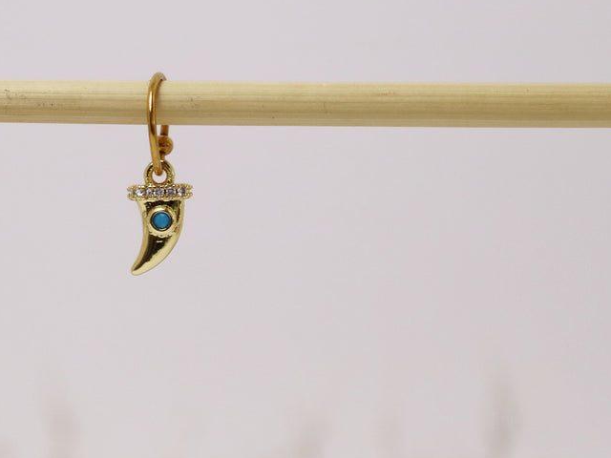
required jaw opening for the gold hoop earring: 0.7 cm.
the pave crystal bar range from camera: 19.3 cm.
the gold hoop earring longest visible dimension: 2.1 cm.
